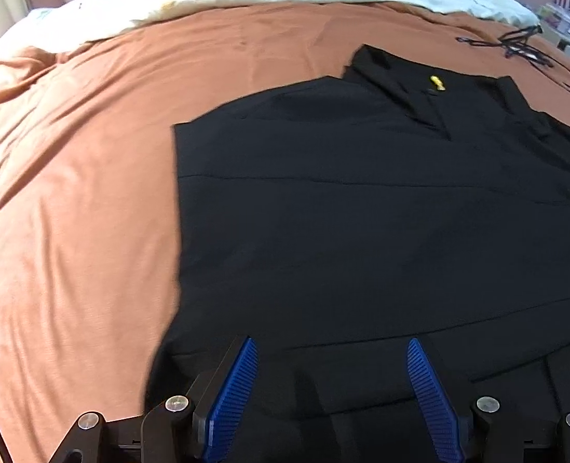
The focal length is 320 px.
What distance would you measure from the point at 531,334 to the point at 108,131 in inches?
18.20

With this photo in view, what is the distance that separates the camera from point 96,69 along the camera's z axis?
44.5cm

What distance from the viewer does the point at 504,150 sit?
270 mm

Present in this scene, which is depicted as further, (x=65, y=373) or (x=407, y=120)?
(x=407, y=120)

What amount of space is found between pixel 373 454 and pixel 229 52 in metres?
0.499

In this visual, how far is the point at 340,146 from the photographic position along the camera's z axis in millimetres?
266

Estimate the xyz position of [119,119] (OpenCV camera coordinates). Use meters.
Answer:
(-0.209, -0.141, 0.344)

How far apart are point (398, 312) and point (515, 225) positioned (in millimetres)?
138

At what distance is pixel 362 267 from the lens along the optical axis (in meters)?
0.199

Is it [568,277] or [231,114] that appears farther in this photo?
[231,114]

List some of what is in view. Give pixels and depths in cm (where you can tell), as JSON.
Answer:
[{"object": "orange bedspread", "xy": [47, 208]}, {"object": "shirt", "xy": [405, 219], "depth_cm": 22.1}, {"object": "small yellow tag", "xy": [436, 83], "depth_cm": 35.2}]

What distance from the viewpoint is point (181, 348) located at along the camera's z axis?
17.4 centimetres

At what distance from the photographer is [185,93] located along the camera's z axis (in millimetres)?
363

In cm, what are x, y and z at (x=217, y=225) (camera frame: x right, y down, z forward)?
(-4.7, -0.5, 22.0)

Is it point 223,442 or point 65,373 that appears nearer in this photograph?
point 223,442

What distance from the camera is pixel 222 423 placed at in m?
0.075

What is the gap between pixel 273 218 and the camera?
223 mm

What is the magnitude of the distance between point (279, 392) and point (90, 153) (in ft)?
1.066
